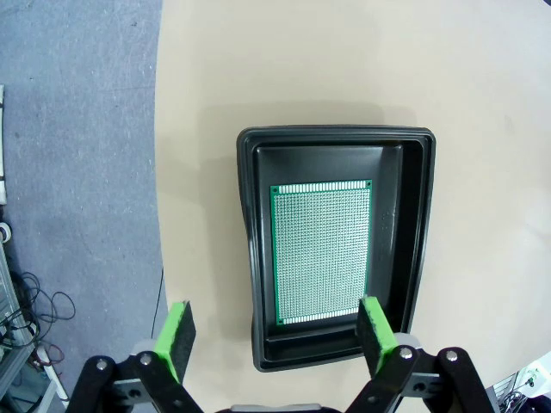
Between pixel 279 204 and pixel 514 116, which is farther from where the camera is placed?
pixel 514 116

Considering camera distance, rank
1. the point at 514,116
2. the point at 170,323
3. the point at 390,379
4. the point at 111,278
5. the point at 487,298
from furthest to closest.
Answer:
the point at 111,278
the point at 487,298
the point at 514,116
the point at 170,323
the point at 390,379

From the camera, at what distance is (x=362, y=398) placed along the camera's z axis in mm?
75

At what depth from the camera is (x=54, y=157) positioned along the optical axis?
3.149 ft

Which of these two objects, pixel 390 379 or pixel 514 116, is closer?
pixel 390 379

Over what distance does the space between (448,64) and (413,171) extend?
0.109 metres

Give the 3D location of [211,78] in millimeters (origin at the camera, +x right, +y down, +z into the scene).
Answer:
(-44, -90, 196)

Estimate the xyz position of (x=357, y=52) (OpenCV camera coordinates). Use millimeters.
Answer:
(61, -119, 207)

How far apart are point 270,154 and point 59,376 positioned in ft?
5.856

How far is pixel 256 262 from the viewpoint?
205mm

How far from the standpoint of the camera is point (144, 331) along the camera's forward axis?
1.208 meters

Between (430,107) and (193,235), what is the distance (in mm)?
217

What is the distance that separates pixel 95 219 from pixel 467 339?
1193mm

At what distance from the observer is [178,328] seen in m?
0.116

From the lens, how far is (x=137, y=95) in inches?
37.91

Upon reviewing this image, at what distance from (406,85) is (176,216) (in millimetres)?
206

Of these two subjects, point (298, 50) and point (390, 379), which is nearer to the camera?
point (390, 379)

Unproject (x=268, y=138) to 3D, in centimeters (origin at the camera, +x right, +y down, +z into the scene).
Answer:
(-0.5, -4.4, 18.3)

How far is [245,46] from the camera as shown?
0.636 ft

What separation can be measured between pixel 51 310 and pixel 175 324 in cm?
146.3

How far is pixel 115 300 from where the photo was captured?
1150 mm

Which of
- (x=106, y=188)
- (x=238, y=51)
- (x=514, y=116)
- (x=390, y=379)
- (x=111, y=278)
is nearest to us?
(x=390, y=379)

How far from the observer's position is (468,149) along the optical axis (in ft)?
0.802
